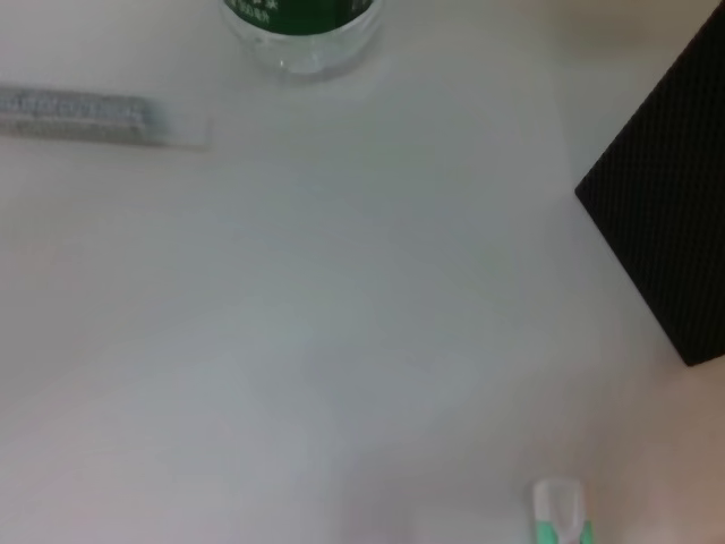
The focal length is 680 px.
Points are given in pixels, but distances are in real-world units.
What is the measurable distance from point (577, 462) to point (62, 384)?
0.163 metres

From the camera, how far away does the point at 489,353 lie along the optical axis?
0.225m

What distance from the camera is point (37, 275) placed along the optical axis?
0.745 ft

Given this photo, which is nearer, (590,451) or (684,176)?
(684,176)

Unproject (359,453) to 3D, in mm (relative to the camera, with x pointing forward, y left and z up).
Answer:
(215, 3, -56)

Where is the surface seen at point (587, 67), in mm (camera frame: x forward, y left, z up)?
(257, -81, 77)

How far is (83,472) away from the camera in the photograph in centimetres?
21.1

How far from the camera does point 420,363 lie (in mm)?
224

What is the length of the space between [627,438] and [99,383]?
168 mm

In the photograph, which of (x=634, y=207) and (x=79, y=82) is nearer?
(x=634, y=207)

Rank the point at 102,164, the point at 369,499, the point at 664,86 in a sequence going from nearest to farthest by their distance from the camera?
the point at 664,86 < the point at 369,499 < the point at 102,164

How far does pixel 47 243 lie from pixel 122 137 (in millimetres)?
43

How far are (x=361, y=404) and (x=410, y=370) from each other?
0.019m

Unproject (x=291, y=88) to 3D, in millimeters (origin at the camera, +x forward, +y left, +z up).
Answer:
(250, 29, 67)

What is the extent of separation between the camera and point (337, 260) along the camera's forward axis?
0.232 meters

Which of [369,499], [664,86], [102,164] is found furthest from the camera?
[102,164]

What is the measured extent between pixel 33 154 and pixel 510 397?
181 mm

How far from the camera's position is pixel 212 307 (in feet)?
0.742

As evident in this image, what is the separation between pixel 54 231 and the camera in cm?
23.2

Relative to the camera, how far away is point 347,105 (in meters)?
0.249

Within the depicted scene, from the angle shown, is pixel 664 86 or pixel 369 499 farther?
pixel 369 499

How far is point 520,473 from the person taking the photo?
8.47 inches

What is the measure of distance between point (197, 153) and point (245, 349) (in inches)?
2.85
